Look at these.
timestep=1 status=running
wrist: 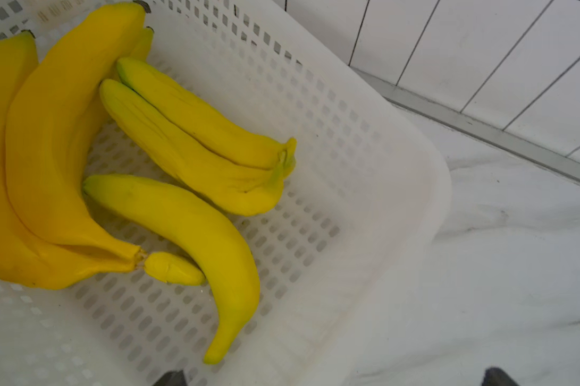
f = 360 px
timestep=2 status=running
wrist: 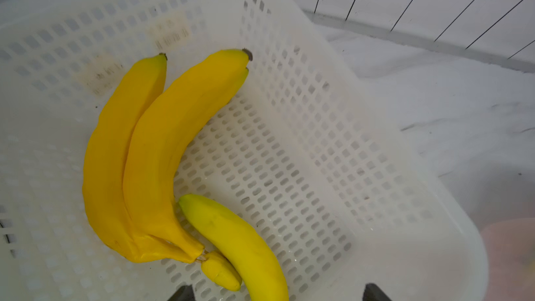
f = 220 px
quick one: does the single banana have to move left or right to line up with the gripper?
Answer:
right
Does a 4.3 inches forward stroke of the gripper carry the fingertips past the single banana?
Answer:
yes
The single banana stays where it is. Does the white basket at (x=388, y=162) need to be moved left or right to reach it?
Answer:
left
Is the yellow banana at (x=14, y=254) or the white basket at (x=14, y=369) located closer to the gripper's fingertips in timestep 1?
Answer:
white basket
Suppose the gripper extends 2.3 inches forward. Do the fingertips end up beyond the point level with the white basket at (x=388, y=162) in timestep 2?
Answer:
no
